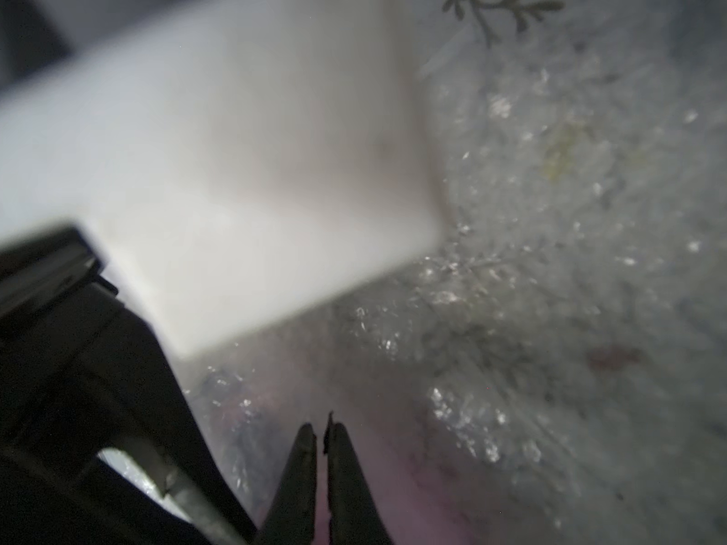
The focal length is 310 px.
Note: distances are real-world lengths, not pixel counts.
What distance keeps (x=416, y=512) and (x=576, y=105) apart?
0.441 ft

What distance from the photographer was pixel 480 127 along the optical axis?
3.99 inches

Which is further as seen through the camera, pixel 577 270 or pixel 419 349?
pixel 419 349

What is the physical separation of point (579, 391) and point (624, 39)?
87 millimetres

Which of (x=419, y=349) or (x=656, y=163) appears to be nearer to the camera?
(x=656, y=163)

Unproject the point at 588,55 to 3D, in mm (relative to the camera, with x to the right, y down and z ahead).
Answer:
(59, -54, 89)

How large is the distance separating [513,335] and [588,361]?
0.061ft

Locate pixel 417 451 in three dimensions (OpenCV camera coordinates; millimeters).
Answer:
(19, 61, 117)

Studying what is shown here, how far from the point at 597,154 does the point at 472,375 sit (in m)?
0.07

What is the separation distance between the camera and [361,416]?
4.96 inches

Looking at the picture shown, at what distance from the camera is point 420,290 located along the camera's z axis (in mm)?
113

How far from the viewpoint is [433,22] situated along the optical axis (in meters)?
0.10

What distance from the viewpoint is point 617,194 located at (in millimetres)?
89

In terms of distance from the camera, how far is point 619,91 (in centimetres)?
8.8

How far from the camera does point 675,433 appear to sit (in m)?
0.09

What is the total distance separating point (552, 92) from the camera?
3.67 inches

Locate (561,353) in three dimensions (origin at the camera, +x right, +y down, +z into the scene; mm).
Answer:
(56, 22, 97)

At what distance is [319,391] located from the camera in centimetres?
13.3

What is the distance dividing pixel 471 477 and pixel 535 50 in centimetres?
12.5

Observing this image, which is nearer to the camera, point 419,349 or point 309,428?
point 309,428

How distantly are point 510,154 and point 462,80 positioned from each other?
0.03 m
